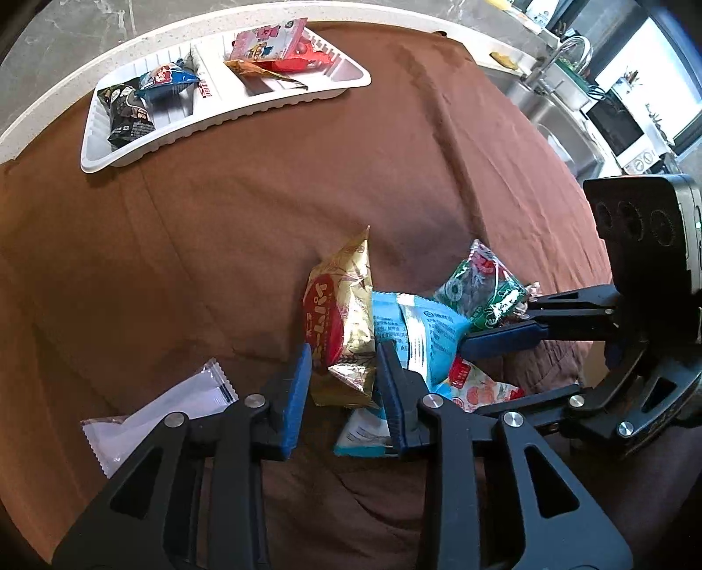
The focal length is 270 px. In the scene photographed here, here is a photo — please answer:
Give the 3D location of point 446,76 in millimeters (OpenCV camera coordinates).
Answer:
(180, -367, 347)

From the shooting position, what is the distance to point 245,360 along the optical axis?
168mm

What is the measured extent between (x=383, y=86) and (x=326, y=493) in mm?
436

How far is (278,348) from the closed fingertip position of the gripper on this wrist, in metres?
0.064

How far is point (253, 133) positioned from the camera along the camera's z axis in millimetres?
208

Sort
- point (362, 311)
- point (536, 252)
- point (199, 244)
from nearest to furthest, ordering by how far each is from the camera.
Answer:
1. point (362, 311)
2. point (199, 244)
3. point (536, 252)

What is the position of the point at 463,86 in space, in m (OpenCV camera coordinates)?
(0.213, -0.358, 0.354)

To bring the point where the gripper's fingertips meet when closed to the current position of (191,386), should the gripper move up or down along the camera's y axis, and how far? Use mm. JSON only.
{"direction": "down", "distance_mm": 32}

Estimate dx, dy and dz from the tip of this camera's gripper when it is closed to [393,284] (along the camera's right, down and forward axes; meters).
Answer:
(0.038, -0.036, 0.079)

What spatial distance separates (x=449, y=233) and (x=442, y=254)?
0.029m

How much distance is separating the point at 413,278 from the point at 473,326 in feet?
0.212

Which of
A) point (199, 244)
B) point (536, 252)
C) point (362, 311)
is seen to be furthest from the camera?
point (536, 252)

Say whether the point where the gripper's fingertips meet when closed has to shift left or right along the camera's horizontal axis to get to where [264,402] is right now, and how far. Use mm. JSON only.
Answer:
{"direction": "left", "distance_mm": 24}

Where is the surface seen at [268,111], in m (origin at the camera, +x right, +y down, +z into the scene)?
(-0.076, -0.172, 0.221)

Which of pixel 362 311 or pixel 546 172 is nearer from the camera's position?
pixel 362 311

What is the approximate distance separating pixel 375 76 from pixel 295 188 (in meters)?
0.242

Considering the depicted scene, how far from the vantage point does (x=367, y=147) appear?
233 mm

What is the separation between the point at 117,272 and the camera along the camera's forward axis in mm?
150

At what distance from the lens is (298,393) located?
84mm

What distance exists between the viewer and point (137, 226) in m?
0.160

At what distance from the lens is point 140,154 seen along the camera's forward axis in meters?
0.164

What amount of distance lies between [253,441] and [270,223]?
6.28 inches

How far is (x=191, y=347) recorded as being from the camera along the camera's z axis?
0.160 m

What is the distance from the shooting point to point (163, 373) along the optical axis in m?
0.148

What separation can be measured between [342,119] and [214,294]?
0.680 ft

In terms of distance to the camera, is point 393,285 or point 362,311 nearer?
point 362,311

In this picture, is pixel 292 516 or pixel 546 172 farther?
pixel 546 172
